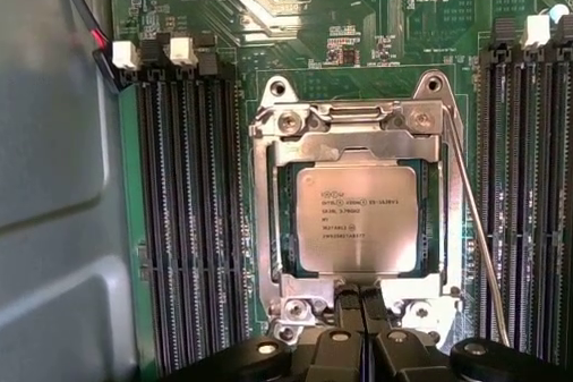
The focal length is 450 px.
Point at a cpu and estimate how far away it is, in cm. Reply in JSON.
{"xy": [355, 219], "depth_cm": 15.9}
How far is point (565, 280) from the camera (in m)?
0.158
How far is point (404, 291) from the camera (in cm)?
16.1
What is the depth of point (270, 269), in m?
0.170
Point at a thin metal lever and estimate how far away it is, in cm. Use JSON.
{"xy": [484, 249], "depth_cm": 16.1}
